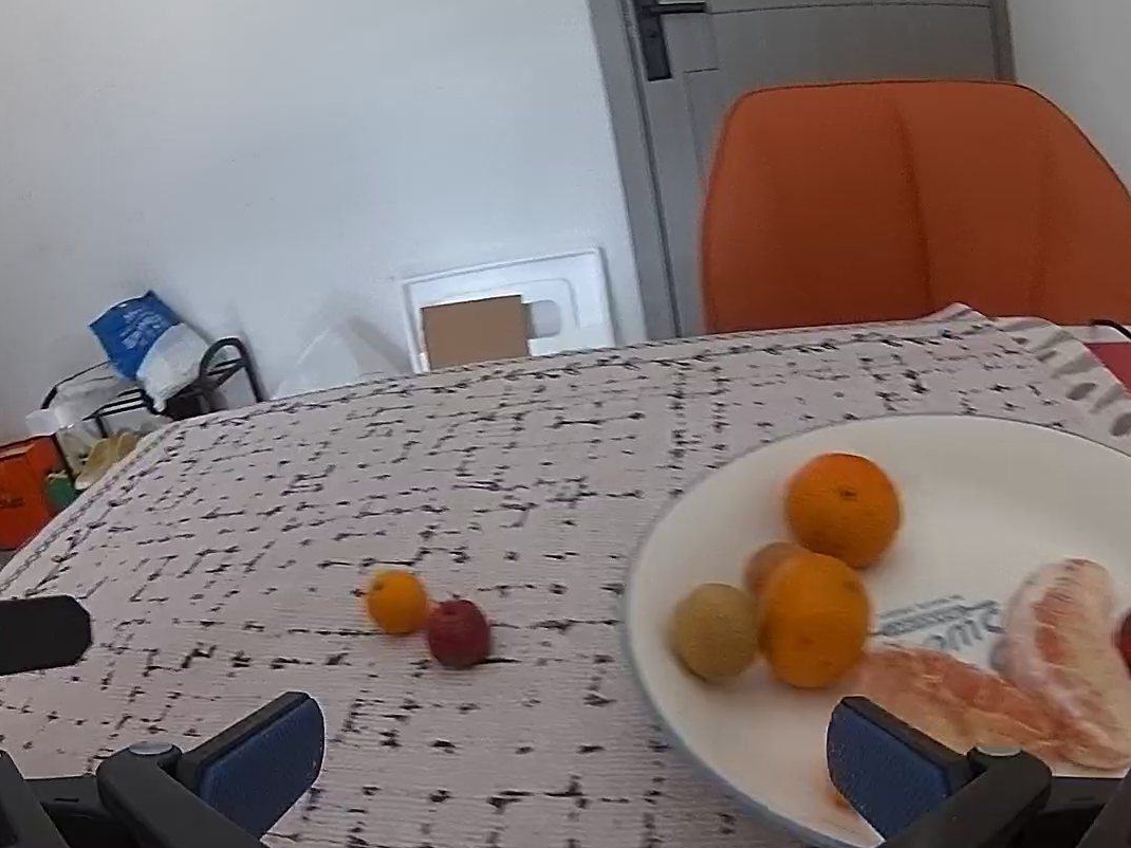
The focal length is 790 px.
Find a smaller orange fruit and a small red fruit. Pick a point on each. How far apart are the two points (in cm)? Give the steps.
Smaller orange fruit: at (399, 603), depth ≈ 29.6 cm
Small red fruit: at (457, 631), depth ≈ 27.3 cm
Difference across the image ≈ 2.7 cm
Depth difference = 29.6 - 27.3 = 2.3 cm
Straight-line distance = √(difference across the image² + depth difference²) = √(2.7² + 2.3²) = 3.5 cm
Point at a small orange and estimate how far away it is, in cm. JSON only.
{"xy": [839, 502], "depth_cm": 25.8}
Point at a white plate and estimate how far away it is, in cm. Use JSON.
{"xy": [998, 497], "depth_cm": 27.0}
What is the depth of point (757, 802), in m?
0.163
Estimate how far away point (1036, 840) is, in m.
0.074
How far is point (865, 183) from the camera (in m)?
0.683
